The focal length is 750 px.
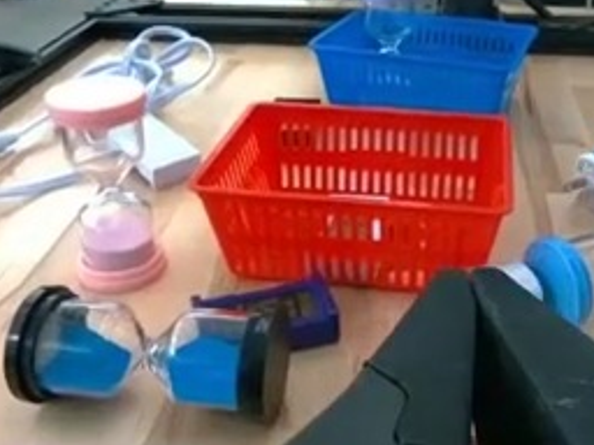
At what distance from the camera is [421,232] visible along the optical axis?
34.7 cm

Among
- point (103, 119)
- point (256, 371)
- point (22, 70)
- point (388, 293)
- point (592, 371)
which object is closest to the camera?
point (592, 371)

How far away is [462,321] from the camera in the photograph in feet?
0.28

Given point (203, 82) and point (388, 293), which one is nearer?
point (388, 293)

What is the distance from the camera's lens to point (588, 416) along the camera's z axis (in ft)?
0.20

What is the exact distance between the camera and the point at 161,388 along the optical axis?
330 mm

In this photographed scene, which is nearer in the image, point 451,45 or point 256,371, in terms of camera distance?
point 256,371

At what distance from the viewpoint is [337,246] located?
0.36 metres

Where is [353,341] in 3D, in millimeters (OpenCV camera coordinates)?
(27, 54, 346)

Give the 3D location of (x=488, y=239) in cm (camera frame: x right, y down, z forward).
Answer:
(8.9, 0.8, 34.0)

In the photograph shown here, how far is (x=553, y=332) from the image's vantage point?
79mm

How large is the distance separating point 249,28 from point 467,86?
29.9 cm

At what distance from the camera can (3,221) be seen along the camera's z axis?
1.503ft

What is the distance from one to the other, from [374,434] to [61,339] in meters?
0.27

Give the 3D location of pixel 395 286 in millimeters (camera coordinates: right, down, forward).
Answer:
(50, 31, 373)

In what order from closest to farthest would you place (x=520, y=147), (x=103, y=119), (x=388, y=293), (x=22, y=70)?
1. (x=103, y=119)
2. (x=388, y=293)
3. (x=520, y=147)
4. (x=22, y=70)

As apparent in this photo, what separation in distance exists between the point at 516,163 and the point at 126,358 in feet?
0.95

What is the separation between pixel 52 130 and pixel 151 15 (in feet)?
0.86

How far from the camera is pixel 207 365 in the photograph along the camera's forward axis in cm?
29.7

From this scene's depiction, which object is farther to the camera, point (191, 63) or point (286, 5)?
point (286, 5)

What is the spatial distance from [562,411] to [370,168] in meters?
0.39

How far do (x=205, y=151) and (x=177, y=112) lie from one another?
0.08 m

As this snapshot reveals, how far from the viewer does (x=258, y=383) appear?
0.29 m
